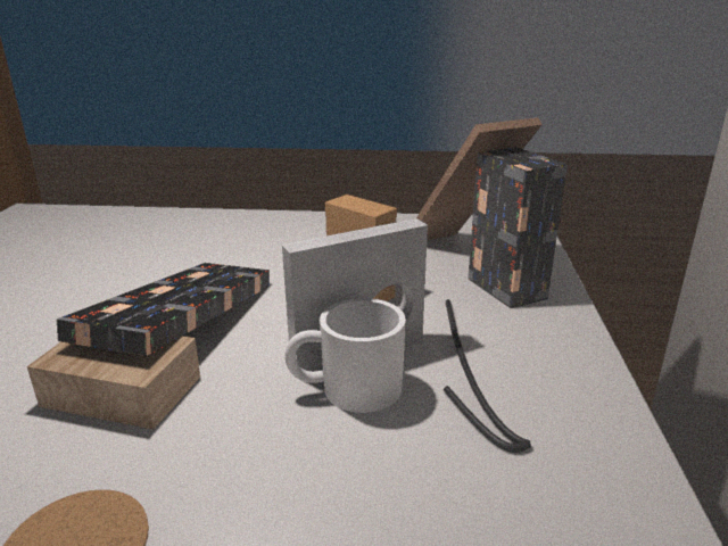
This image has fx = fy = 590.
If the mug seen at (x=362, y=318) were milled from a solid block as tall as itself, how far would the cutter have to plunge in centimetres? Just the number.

6.6

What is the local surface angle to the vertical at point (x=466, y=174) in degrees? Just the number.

39

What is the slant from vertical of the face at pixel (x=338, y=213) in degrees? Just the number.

1

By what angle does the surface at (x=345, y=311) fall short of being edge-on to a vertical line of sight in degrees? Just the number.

1

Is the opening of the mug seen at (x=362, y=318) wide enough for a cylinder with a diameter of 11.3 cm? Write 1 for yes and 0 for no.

0

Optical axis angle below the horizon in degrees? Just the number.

26

